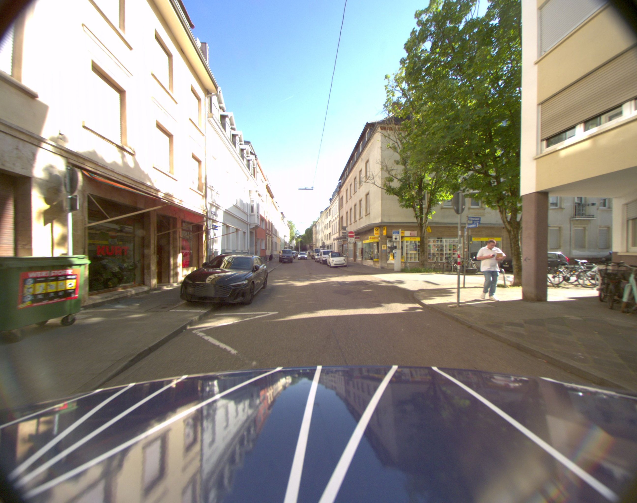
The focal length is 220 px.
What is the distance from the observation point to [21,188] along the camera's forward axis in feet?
14.0

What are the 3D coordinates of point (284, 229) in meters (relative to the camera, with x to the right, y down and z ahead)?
(-11.16, -7.90, 71.46)

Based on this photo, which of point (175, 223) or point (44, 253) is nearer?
point (44, 253)

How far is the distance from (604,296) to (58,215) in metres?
13.2

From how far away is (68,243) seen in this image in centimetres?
491

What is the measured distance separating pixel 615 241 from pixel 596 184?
342cm

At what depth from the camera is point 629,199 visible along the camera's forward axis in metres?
6.19

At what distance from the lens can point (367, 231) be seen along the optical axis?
2225 cm

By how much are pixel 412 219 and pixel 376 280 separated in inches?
343

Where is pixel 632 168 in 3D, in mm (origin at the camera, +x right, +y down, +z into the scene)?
(6083, -1655, 4353)

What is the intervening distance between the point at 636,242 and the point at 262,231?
28.4 m

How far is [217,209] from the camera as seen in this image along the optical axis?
550 inches

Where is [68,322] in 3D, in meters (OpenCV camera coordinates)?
(-4.74, 1.30, 4.22)

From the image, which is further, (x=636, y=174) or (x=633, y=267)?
(x=633, y=267)

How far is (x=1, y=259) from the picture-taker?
4.12m

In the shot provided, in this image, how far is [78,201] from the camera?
5226 millimetres

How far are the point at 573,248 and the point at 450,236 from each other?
1157 cm

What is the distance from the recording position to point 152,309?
20.0 feet

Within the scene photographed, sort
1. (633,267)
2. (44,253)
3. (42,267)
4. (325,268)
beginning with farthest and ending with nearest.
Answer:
(325,268)
(633,267)
(44,253)
(42,267)

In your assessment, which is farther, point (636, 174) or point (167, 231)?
point (167, 231)

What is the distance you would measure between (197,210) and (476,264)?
11.9 metres

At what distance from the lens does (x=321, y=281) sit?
1215 cm

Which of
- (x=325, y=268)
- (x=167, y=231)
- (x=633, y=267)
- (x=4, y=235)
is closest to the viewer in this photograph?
(x=4, y=235)
